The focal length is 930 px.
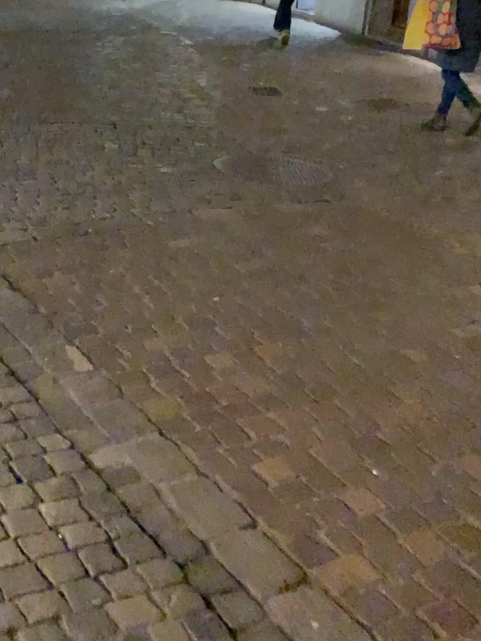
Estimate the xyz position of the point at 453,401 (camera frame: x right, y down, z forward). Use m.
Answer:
(0.66, 0.25, 2.93)

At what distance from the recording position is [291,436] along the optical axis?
2635 millimetres

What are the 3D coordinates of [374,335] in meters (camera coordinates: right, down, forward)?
(0.48, 0.05, 3.35)

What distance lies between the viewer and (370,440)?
2654 millimetres

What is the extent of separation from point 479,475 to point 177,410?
2.82 ft

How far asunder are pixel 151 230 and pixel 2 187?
0.93 meters

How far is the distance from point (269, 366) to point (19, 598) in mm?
1328

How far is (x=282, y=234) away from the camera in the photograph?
4304 millimetres

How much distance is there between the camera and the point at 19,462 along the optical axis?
237 cm

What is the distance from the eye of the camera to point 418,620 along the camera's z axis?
199 centimetres

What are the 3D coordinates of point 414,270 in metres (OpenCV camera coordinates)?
(0.74, -0.22, 4.06)

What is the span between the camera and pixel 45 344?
3.04 m

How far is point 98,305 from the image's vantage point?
3380 mm

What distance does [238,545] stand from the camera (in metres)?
2.17

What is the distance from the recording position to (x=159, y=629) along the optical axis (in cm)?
187
